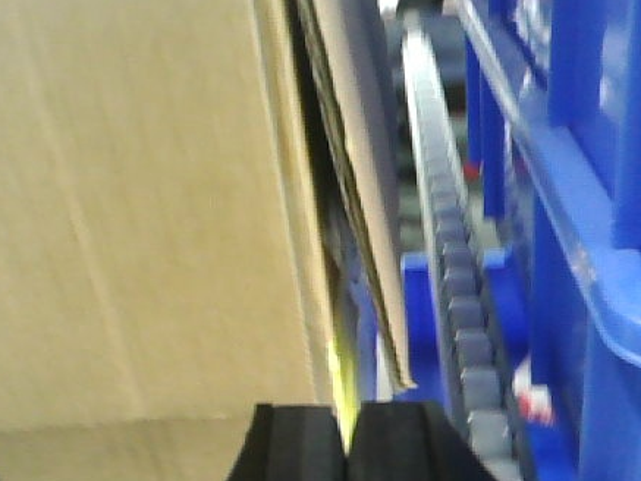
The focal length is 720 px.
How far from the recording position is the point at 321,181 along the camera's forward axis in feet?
0.68

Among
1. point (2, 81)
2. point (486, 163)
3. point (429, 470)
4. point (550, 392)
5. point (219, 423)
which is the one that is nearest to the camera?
point (429, 470)

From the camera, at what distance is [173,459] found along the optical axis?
227 millimetres

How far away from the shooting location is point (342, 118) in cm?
21.4

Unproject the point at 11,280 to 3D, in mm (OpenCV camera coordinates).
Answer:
(-79, 10, 191)

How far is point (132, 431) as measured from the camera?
22.4cm

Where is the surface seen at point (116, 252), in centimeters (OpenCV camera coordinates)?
(-5.1, 0.3, 18.5)

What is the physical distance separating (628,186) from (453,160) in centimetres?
51.2

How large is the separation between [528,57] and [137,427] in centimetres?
29.8

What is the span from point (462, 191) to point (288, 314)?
508mm

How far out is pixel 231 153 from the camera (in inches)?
6.90

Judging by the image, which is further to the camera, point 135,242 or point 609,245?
point 609,245

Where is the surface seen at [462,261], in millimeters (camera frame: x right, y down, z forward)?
(111, 17, 566)

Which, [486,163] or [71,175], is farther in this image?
[486,163]

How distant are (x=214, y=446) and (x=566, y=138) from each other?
201 mm

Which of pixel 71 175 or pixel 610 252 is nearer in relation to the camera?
pixel 71 175

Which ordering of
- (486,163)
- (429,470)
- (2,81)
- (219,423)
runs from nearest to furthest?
(429,470), (2,81), (219,423), (486,163)

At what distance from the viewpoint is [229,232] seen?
0.602 ft

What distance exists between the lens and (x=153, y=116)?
0.564 ft

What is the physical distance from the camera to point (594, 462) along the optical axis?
29.7 cm

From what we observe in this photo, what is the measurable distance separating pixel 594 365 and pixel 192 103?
0.617ft

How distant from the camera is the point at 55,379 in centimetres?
20.3

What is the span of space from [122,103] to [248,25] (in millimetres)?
35
